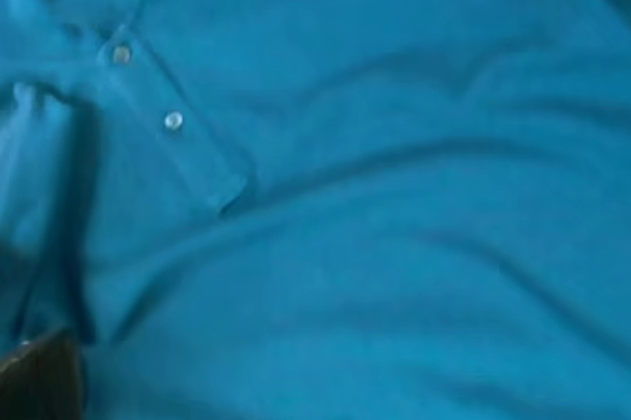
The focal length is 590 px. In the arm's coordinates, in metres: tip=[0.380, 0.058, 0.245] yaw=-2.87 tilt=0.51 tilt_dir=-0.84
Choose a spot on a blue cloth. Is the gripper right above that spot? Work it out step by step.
Blue cloth: at (345, 173)
Where the gripper would land: (485, 215)
Offset right in the image ~ -0.085 m
Offset up in the image ~ 0.024 m
Image right, in the arm's axes = (cos(yaw), sin(yaw)) = (cos(-2.87), sin(-2.87)) = (-0.963, -0.268)
Image up, in the arm's axes = (-sin(yaw), cos(yaw)) = (0.268, -0.963)
Move = offset right * image right + offset up * image up = -0.085 * (-0.963, -0.268) + 0.024 * (0.268, -0.963) = (0.088, 0.000) m
Target = tip + move = (0.380, 0.058) + (0.088, 0.000) = (0.468, 0.058) m
Distance to move = sqrt(0.088**2 + 0.000**2) = 0.088 m
Lined up (within 0.02 m)? 0.088 >= 0.02, so no
